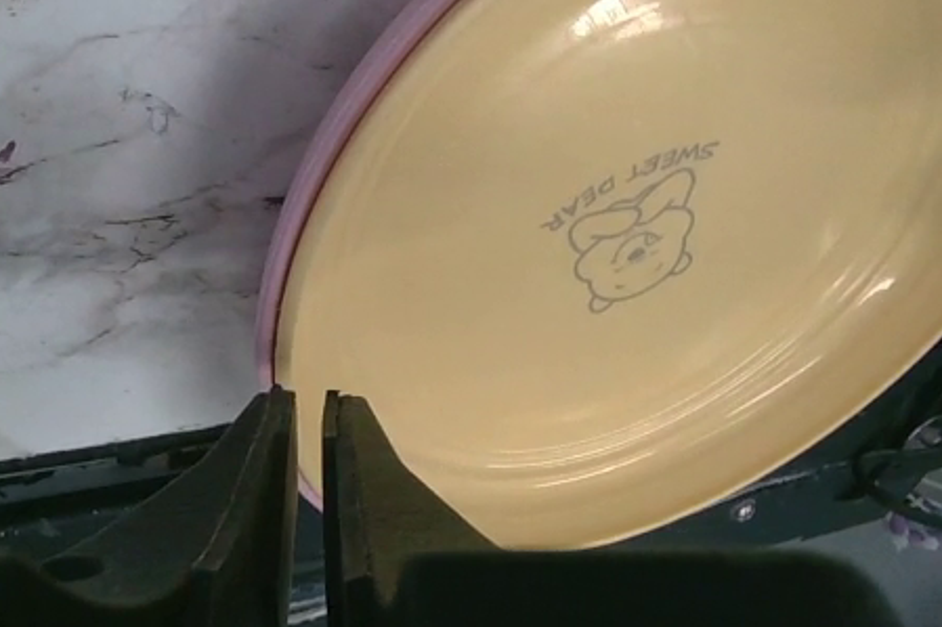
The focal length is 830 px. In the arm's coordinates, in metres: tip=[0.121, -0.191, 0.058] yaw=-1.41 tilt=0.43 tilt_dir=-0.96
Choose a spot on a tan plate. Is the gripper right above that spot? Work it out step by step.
Tan plate: pixel (680, 187)
Going straight down, the gripper lands at: (281, 352)
Gap right in the image ≈ 0.107 m
Gap up in the image ≈ 0.006 m
Image right, in the arm's axes = (cos(yaw), sin(yaw)) = (cos(-1.41), sin(-1.41)) = (0.160, -0.987)
Image up, in the arm's axes = (-sin(yaw), cos(yaw)) = (0.987, 0.160)
Move = gap right * image right + gap up * image up = 0.107 * (0.160, -0.987) + 0.006 * (0.987, 0.160) = (0.023, -0.105) m
Target = tip + move = (0.121, -0.191) + (0.023, -0.105) = (0.144, -0.296) m
Distance to move = sqrt(0.023^2 + (-0.105)^2) = 0.107 m
Lined up (within 0.02 m)? 0.107 >= 0.02, so no
